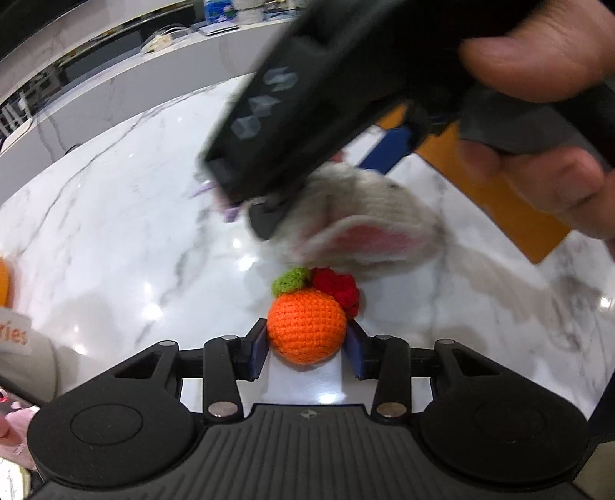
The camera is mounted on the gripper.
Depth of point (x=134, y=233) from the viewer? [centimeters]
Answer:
20.9 cm
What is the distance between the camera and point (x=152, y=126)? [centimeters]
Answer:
29.9 cm
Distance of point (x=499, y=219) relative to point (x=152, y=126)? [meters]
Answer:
0.397 m
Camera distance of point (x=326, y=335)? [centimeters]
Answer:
12.7 cm
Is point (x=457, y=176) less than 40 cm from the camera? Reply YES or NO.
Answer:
YES
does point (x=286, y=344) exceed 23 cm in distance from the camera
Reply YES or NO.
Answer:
NO
